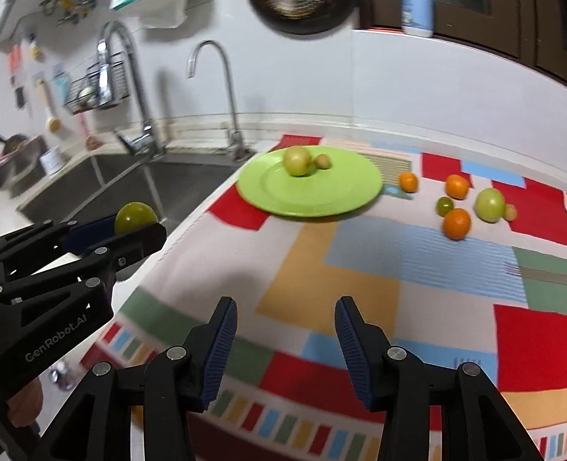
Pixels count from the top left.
camera to the plate @ column 346, row 190 distance pls Roughly 14.9 inches from the viewpoint.
How far does point column 191, row 180 lie from the point of view of this shot? It's about 20.1 inches away.
Tell me the distance from the viewpoint to the cloth @ column 411, row 271. About 10.2 inches.
Point column 495, row 146 is how far from the camera? Depth: 15.6 inches.
What distance separates point column 90, row 357 from the camera? 7.5 inches, roughly.
